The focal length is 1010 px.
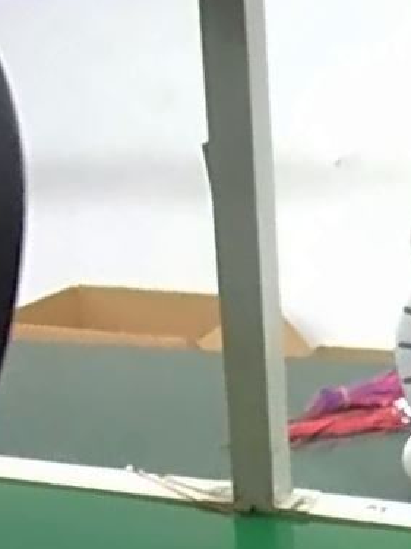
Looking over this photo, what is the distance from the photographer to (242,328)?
87.5 centimetres

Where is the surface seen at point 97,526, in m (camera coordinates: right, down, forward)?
(-0.097, 0.229, 0.935)

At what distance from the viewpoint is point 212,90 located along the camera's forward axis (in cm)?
84.0

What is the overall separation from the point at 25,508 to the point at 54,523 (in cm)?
3.2

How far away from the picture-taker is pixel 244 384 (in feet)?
2.911

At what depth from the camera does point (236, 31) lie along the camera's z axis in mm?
781

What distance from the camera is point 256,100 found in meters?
0.824

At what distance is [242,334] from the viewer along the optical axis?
87.3 cm

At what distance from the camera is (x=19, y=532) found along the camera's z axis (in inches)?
36.74

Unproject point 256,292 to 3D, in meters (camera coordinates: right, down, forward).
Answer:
(0.044, 0.015, 0.860)

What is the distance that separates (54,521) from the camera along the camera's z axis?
93.8 centimetres

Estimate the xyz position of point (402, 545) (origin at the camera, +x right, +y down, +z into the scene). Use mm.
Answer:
(175, 240, 884)

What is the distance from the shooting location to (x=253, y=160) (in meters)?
0.824

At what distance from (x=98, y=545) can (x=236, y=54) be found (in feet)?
1.485
